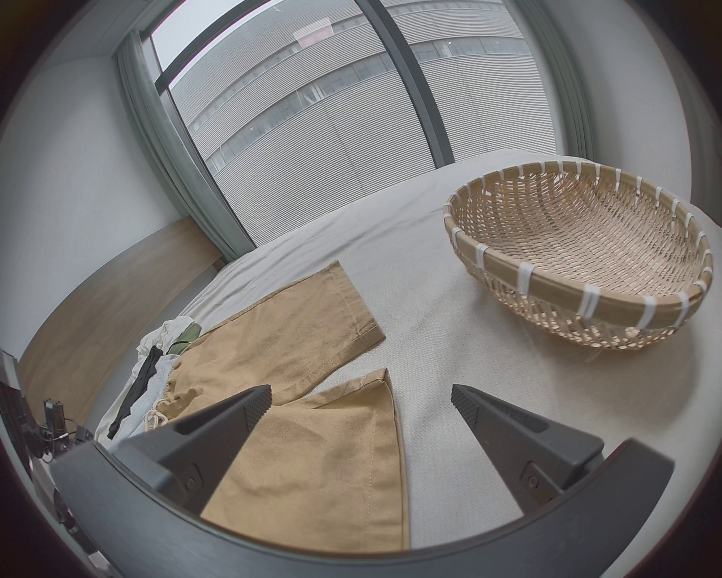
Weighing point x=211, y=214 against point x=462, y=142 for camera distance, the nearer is point x=462, y=142.
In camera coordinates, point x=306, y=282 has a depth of 385 millimeters.
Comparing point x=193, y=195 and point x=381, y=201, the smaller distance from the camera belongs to point x=381, y=201.
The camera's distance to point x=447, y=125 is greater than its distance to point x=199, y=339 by 410 millimeters.
